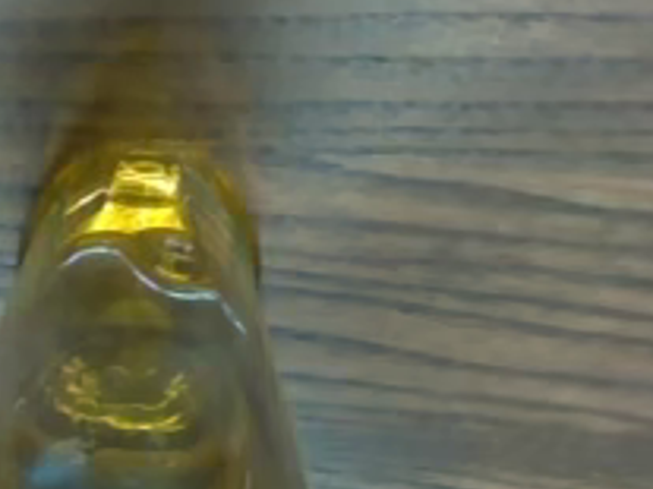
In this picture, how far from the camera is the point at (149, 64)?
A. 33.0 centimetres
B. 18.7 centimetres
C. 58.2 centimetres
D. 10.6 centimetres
B
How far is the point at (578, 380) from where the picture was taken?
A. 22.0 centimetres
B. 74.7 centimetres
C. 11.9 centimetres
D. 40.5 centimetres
A
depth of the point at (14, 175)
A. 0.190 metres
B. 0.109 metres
A
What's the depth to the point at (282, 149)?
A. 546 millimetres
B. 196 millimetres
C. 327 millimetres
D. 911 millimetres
B
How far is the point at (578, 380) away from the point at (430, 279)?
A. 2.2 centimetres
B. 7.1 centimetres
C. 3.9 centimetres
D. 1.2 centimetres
C
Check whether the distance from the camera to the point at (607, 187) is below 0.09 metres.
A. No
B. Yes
A
